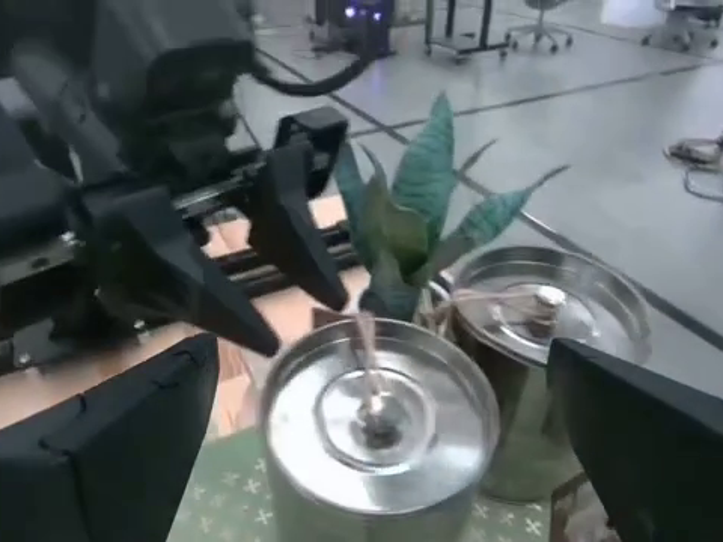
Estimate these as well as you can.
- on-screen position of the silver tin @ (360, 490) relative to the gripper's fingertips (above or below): below
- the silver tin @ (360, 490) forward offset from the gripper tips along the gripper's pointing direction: 0.5 in
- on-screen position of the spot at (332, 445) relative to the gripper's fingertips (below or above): below
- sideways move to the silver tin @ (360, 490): 0.2 in to the left
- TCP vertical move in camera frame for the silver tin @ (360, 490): down
